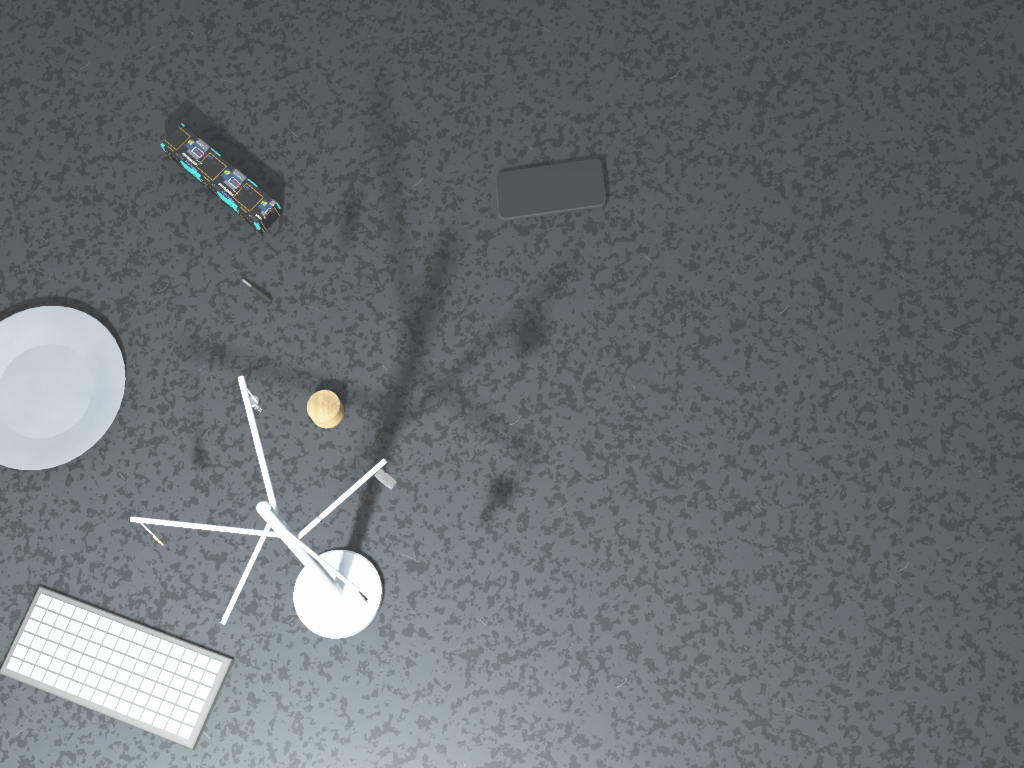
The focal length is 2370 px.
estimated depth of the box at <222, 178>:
3.41 m
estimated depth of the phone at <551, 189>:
3.36 m
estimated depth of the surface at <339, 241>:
3.39 m
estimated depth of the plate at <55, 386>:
3.38 m
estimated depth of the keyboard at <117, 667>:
3.20 m
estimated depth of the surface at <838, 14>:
3.39 m
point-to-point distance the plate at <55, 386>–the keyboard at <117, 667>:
0.43 m
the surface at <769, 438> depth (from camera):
3.18 m
